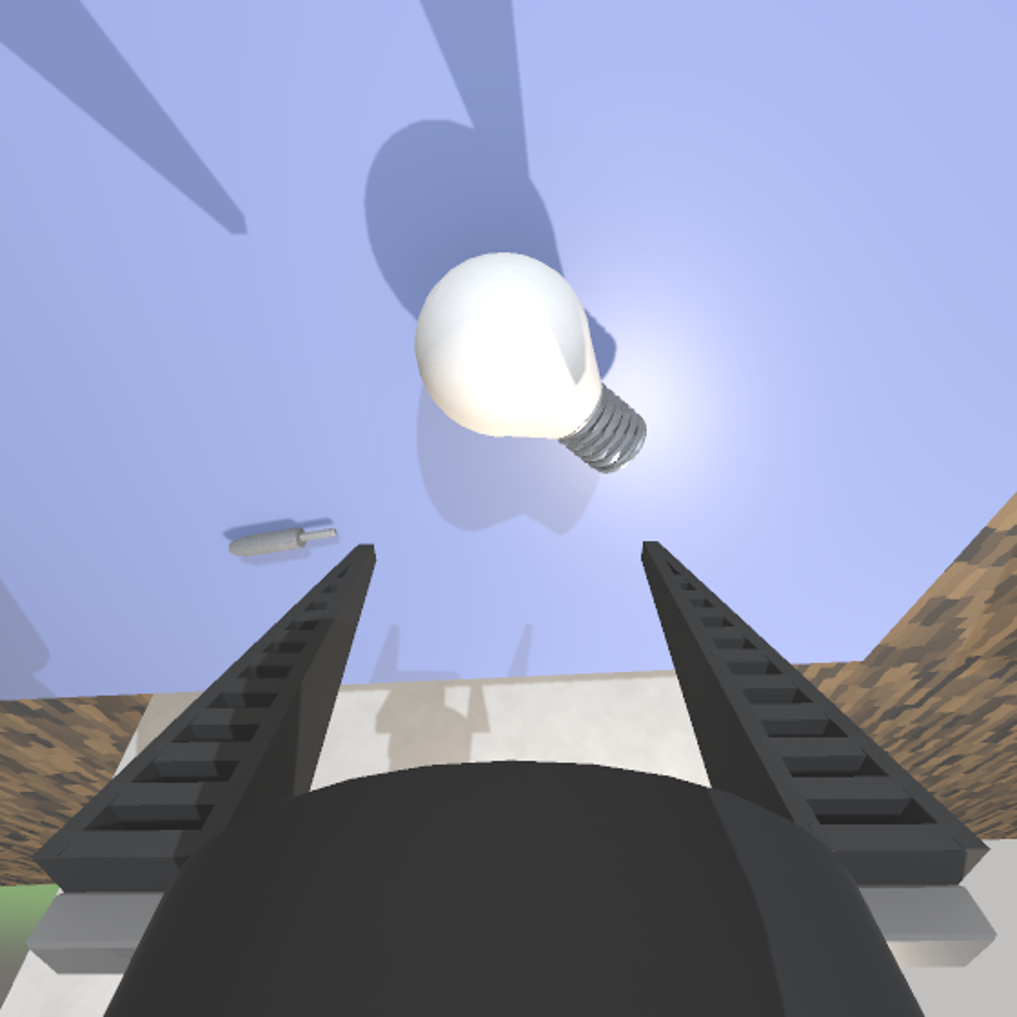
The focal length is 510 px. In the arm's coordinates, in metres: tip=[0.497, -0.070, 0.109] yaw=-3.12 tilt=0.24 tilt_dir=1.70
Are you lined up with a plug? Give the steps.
Plug: at (276, 542)
Where the gripper would land: (501, 388)
Offset right in the picture: about -0.111 m
Offset up in the picture: about -0.077 m
Picture right, in the arm's axes = (cos(yaw), sin(yaw)) = (cos(-3.12), sin(-3.12)) = (-1.000, -0.022)
Picture up, in the arm's axes = (-sin(yaw), cos(yaw)) = (0.022, -1.000)
Move = offset right * picture right + offset up * picture up = -0.111 * (-1.000, -0.022) + (-0.077) * (0.022, -1.000) = (0.109, 0.079) m
New position = tip + move = (0.497, -0.070) + (0.109, 0.079) = (0.606, 0.009) m
Length of the move = sqrt(0.109^2 + 0.079^2) = 0.135 m
Lined up (within 0.02 m)? 0.135 >= 0.02, so no
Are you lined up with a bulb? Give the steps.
Bulb: at (522, 360)
Where the gripper would land: (501, 388)
Offset right in the picture: about 0.005 m
Offset up in the picture: about 0.040 m
Picture right, in the arm's axes = (cos(yaw), sin(yaw)) = (cos(-3.12), sin(-3.12)) = (-1.000, -0.022)
Picture up, in the arm's axes = (-sin(yaw), cos(yaw)) = (0.022, -1.000)
Move = offset right * picture right + offset up * picture up = 0.005 * (-1.000, -0.022) + 0.040 * (0.022, -1.000) = (-0.004, -0.040) m
New position = tip + move = (0.497, -0.070) + (-0.004, -0.040) = (0.493, -0.110) m
Length of the move = sqrt((-0.004)^2 + (-0.040)^2) = 0.040 m
Lined up (within 0.02 m)? 0.040 >= 0.02, so no
